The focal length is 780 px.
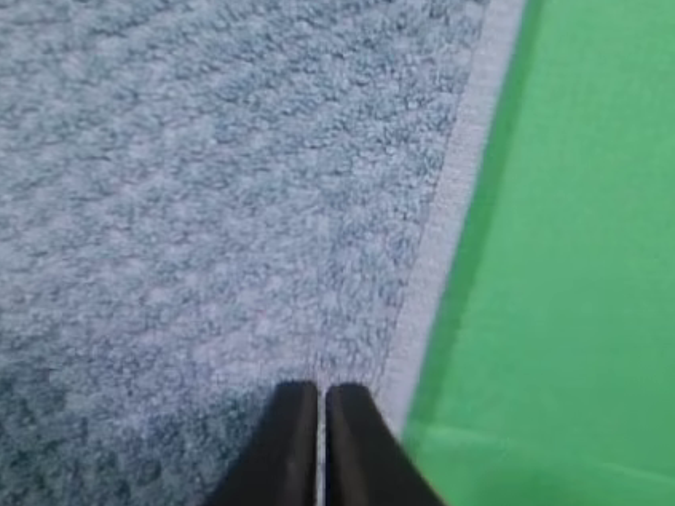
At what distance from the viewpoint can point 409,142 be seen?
0.16 m

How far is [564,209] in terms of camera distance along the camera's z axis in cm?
16.3

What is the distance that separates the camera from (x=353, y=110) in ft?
0.52

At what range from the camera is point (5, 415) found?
0.545 feet

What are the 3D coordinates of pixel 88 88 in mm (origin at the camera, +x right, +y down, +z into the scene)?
(-51, -34, 158)

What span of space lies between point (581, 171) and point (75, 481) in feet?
0.41

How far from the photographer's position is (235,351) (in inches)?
6.48

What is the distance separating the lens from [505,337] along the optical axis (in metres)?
0.17

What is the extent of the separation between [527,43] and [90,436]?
121mm

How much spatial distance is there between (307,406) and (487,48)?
0.09 metres

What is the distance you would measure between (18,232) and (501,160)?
10.1cm

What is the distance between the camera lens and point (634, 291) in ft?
0.54

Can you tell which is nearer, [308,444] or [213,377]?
[308,444]

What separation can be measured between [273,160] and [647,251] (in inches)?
3.10

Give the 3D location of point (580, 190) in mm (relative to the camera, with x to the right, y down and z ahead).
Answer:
(50, -13, 162)

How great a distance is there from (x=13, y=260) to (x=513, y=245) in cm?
10.3

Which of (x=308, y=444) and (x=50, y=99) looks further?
(x=50, y=99)

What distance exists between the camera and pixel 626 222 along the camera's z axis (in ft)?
0.54

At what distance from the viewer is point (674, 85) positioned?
0.523 feet

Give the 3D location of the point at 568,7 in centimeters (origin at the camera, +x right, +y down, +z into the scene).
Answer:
(4.6, -4.9, 15.8)
